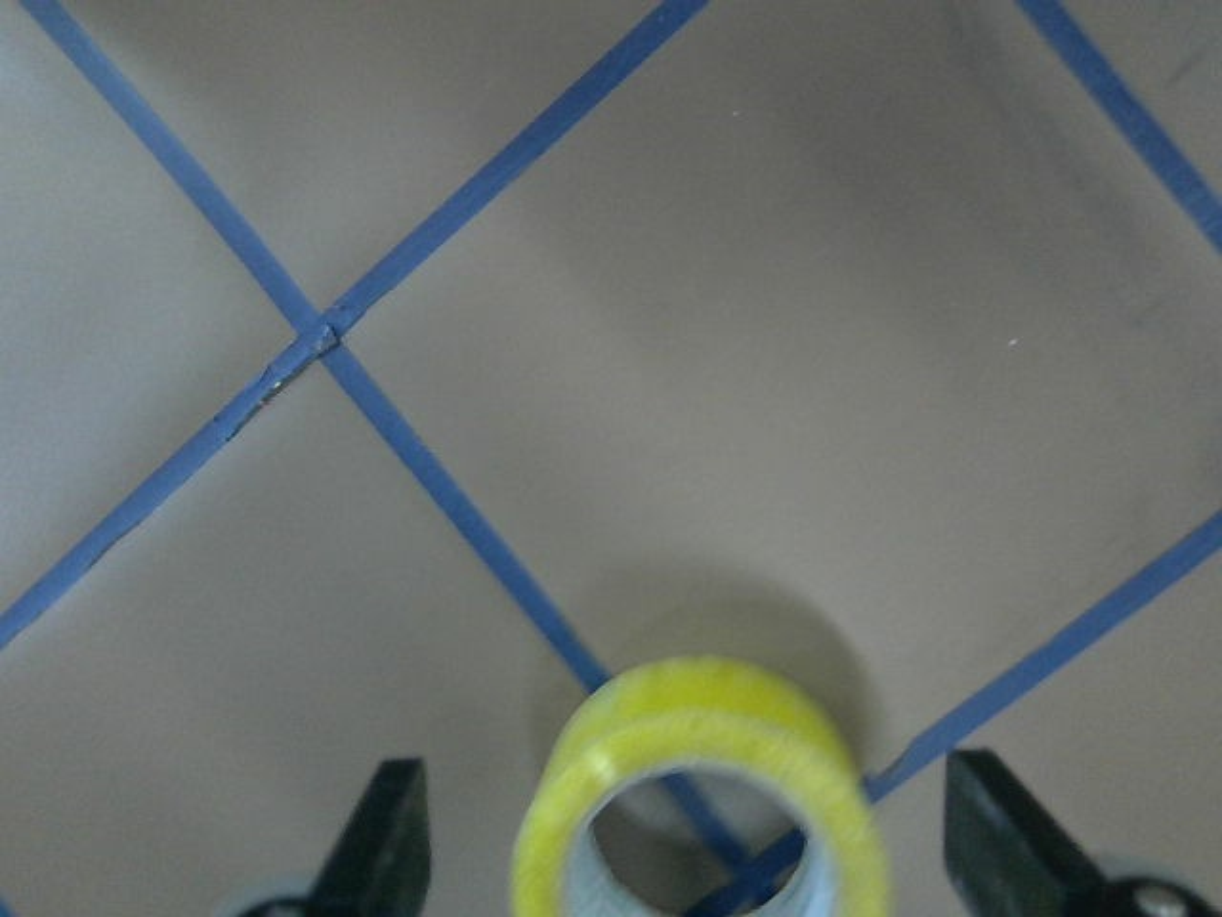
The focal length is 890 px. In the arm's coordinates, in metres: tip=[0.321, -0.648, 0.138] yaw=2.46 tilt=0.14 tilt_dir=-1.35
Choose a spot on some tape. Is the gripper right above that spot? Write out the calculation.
Tape: pixel (711, 715)
Going straight down, the gripper lands at: (697, 617)
Gap right in the picture ~ 0.004 m
Gap up in the picture ~ -0.018 m
Picture right, in the arm's axes = (cos(yaw), sin(yaw)) = (cos(2.46), sin(2.46)) = (-0.777, 0.630)
Picture up, in the arm's axes = (-sin(yaw), cos(yaw)) = (-0.630, -0.777)
Move = gap right * picture right + gap up * picture up = 0.004 * (-0.777, 0.630) + (-0.018) * (-0.630, -0.777) = (0.008, 0.017) m
New position = tip + move = (0.321, -0.648) + (0.008, 0.017) = (0.329, -0.631) m
Length of the move = sqrt(0.008**2 + 0.017**2) = 0.019 m
Lined up (within 0.02 m)? 0.019 < 0.02, so yes
